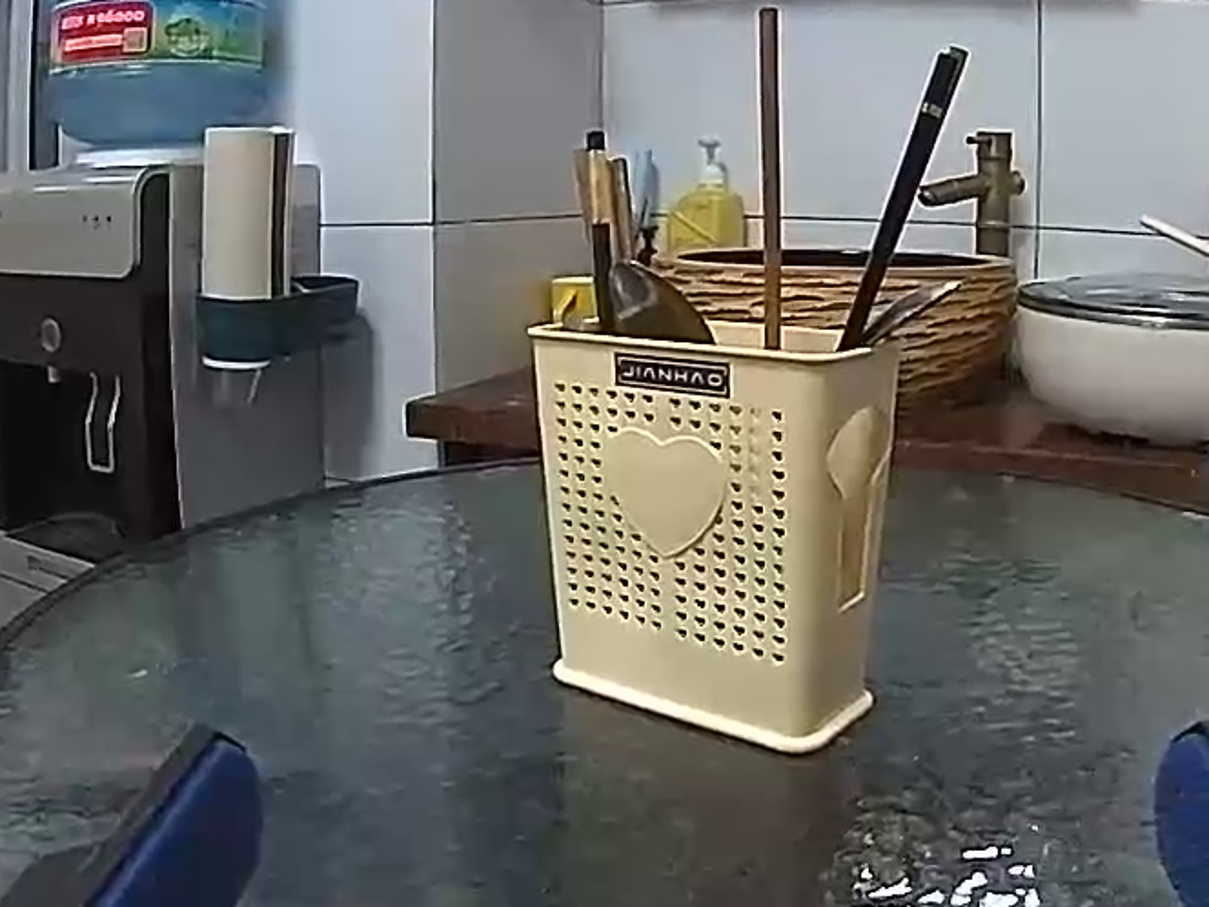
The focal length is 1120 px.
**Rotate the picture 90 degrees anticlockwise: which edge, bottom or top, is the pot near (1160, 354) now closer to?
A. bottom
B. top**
B.

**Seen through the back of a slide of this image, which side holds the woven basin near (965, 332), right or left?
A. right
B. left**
B.

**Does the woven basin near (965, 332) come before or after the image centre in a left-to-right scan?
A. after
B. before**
A.

